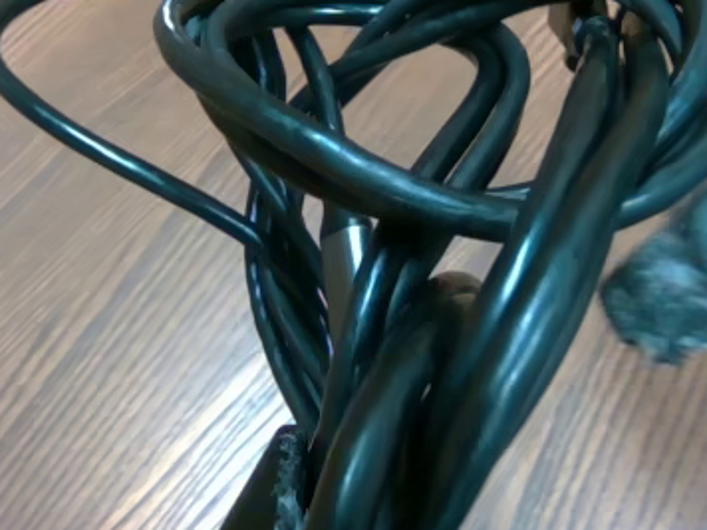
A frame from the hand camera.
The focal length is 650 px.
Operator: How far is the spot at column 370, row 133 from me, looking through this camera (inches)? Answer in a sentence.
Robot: The distance between the lens and the spot at column 370, row 133 is 17.9 in.
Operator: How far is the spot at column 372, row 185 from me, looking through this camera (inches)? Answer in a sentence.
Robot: The distance between the lens and the spot at column 372, row 185 is 3.3 in.
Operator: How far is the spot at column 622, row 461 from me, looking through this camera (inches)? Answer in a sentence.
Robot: The distance between the lens and the spot at column 622, row 461 is 13.8 in.
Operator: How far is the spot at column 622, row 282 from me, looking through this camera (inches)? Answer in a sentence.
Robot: The distance between the lens and the spot at column 622, row 282 is 5.5 in.
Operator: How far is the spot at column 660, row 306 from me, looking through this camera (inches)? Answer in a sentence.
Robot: The distance between the lens and the spot at column 660, row 306 is 5.4 in.
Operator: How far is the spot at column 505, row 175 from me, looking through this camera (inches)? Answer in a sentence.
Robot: The distance between the lens and the spot at column 505, row 175 is 17.1 in.
